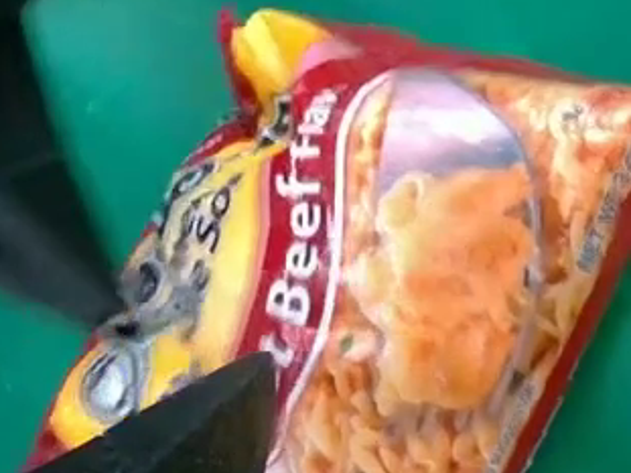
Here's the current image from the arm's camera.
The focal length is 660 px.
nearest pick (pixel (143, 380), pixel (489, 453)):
Pixel (489, 453)
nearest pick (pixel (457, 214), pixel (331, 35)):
Pixel (457, 214)
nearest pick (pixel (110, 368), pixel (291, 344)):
Pixel (291, 344)
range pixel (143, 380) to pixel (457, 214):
81 millimeters
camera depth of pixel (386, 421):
116 millimeters
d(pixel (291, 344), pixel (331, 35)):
67 millimeters
